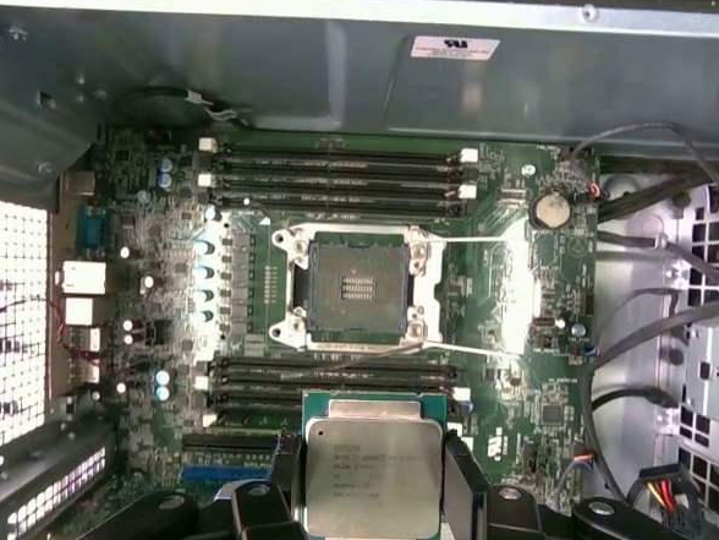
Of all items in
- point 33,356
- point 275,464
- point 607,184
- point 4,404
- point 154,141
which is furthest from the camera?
point 607,184

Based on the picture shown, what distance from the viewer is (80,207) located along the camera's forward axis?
0.273m

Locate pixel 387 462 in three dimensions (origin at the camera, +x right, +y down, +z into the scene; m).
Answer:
(0.009, 0.059, 0.148)

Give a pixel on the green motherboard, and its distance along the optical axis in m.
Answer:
(509, 303), 0.293 m

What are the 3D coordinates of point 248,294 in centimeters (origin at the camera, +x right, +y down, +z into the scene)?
(-6.6, 1.5, 28.6)

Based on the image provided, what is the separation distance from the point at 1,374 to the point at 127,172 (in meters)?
0.131

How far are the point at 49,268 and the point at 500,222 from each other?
253mm

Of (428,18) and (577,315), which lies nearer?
(428,18)

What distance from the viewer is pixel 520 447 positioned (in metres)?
0.293

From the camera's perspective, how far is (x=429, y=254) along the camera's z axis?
284 millimetres

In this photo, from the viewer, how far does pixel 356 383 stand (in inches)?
11.24

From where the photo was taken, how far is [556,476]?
0.962 ft

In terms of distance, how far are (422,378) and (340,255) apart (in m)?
0.088

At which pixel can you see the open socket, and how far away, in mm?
(352, 287), 287 mm

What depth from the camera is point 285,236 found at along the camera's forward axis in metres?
0.287

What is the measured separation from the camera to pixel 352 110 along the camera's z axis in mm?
253

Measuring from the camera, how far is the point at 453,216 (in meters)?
0.287

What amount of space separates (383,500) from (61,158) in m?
0.209

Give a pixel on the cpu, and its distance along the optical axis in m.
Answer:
(368, 480), 0.148 m
